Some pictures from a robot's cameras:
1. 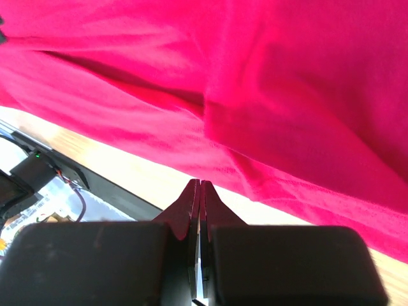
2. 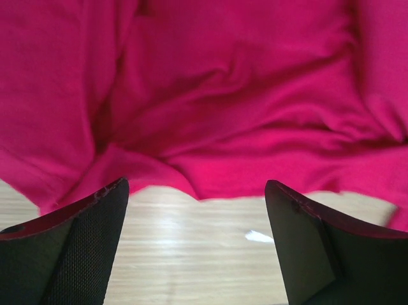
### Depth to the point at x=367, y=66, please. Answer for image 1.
The depth of the point at x=367, y=66 is 10.1 centimetres.

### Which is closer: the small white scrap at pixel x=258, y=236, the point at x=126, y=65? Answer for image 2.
Comparing the small white scrap at pixel x=258, y=236 and the point at x=126, y=65, the smaller distance from the camera belongs to the point at x=126, y=65.

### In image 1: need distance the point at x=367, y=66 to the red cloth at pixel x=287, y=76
In the real scene, the point at x=367, y=66 and the red cloth at pixel x=287, y=76 are separated by 3.3 centimetres, point to point.

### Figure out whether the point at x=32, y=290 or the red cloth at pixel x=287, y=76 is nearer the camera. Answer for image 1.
Looking at the red cloth at pixel x=287, y=76 and the point at x=32, y=290, the camera sits closer to the point at x=32, y=290.

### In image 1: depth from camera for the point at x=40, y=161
The camera is separated from the point at x=40, y=161 by 47.4 centimetres.

